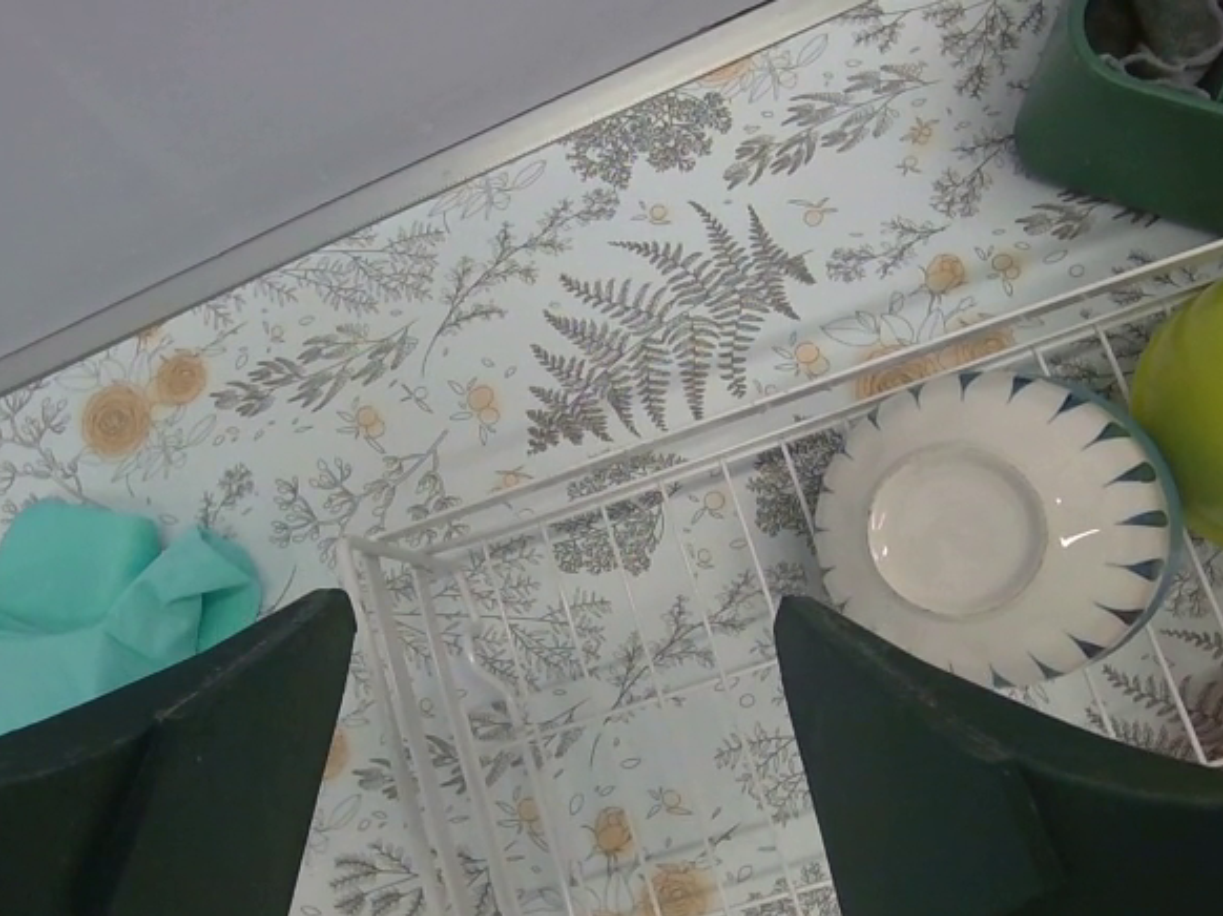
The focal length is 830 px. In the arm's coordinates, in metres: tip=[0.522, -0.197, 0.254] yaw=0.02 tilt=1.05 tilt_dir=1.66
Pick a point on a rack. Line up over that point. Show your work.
Rack: pixel (566, 635)
Where the gripper would land: (623, 634)
Error right in the image ≈ -0.027 m
Error up in the image ≈ 0.000 m
Image right, in the arm's axes = (cos(yaw), sin(yaw)) = (cos(0.02), sin(0.02)) = (1.000, 0.020)
Image up, in the arm's axes = (-sin(yaw), cos(yaw)) = (-0.020, 1.000)
Move = error right · image right + error up · image up = -0.027 · (1.000, 0.020) + 0.000 · (-0.020, 1.000) = (-0.027, -0.001) m
Target = tip + move = (0.522, -0.197) + (-0.027, -0.001) = (0.495, -0.198) m
Distance to move = √((-0.027)² + (-0.001)²) = 0.027 m
Lined up before the move (within 0.02 m)? 0.027 ≥ 0.02, so no
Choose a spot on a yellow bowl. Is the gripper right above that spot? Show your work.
Yellow bowl: pixel (1196, 387)
Where the gripper would land: (623, 634)
Error right in the image ≈ 0.199 m
Error up in the image ≈ 0.082 m
Image right, in the arm's axes = (cos(yaw), sin(yaw)) = (cos(0.02), sin(0.02)) = (1.000, 0.020)
Image up, in the arm's axes = (-sin(yaw), cos(yaw)) = (-0.020, 1.000)
Move = error right · image right + error up · image up = 0.199 · (1.000, 0.020) + 0.082 · (-0.020, 1.000) = (0.197, 0.086) m
Target = tip + move = (0.522, -0.197) + (0.197, 0.086) = (0.719, -0.111) m
Distance to move = √(0.197² + 0.086²) = 0.215 m
Lined up (within 0.02 m)? 0.215 ≥ 0.02, so no
